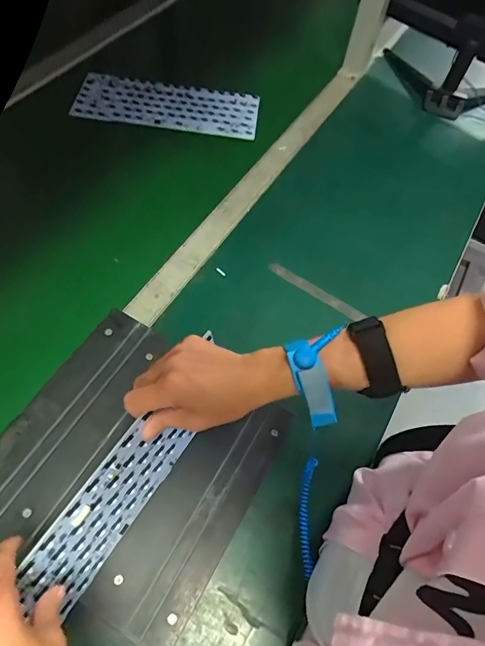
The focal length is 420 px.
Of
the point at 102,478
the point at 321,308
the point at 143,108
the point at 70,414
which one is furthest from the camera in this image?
the point at 143,108

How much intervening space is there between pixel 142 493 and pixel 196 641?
13.6 cm

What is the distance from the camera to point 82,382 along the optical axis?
17.73 inches

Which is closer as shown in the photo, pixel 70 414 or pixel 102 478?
pixel 102 478

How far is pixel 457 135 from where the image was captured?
76.0cm

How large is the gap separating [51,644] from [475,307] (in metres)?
0.34

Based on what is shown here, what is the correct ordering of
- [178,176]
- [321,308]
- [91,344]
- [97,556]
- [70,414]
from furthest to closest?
[178,176]
[321,308]
[91,344]
[70,414]
[97,556]

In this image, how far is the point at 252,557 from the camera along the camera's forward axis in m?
0.40

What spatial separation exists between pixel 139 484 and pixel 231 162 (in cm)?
58.3

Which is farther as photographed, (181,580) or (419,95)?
(419,95)

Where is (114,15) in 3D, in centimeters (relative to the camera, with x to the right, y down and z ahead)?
(-28.9, -69.3, 93.6)

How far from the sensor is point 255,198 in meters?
0.64

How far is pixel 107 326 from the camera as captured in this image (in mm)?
497

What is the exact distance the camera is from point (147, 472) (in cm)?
37.4

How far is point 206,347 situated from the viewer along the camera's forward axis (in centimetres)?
33.5

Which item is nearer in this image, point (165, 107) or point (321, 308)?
point (321, 308)

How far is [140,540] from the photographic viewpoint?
39.0cm

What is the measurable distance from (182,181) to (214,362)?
22.71 inches

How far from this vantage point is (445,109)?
79.4 cm

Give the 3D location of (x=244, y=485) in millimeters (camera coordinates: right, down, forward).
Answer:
(2, 165, 422)

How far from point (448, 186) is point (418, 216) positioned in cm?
8.6

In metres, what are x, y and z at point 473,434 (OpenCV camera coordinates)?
(0.126, 0.061, 0.227)

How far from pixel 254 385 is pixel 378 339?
10.0cm
